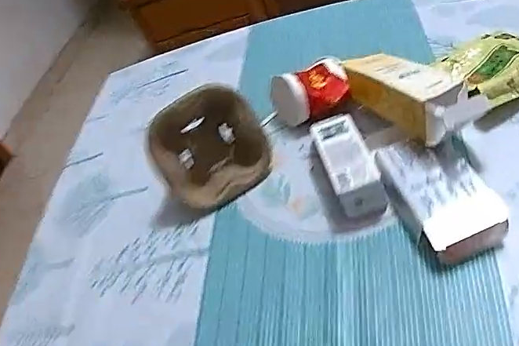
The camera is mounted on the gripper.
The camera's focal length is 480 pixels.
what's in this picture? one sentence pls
A table with a pale blue and teal patterned cover holds a brown molded tray, a red and white container on its side, several small boxes and a green packet.
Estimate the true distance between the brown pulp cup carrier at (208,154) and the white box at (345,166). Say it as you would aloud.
fifteen centimetres
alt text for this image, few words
Brown tray and small packages on a table
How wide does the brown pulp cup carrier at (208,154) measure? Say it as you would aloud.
ten centimetres
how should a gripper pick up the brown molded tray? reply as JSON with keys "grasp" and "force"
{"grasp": "pinch one side wall at the rim from above", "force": "light, the wall may bend or crush"}
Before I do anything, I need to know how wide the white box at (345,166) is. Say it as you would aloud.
four centimetres
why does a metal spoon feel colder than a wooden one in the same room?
Metal conducts heat away from your hand faster than wood does.
